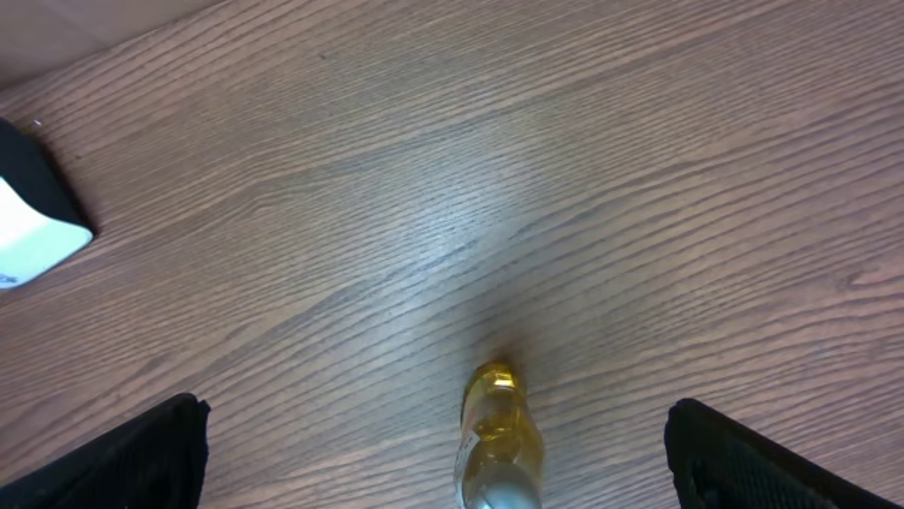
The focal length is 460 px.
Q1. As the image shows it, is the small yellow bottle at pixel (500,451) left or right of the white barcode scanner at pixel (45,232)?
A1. right

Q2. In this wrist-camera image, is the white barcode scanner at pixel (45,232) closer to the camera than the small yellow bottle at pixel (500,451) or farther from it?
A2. farther

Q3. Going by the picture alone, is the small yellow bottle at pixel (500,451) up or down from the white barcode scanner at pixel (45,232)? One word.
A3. down

